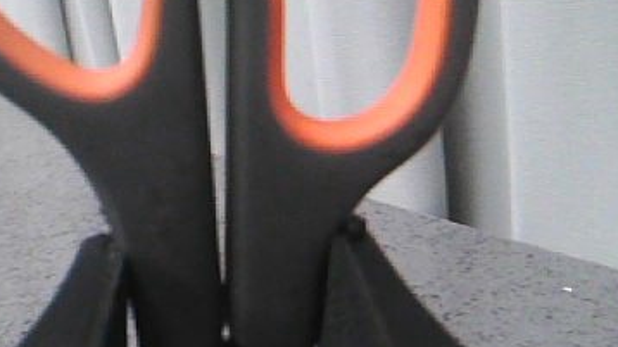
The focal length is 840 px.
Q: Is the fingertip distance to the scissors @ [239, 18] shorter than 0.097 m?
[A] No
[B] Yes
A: [B] Yes
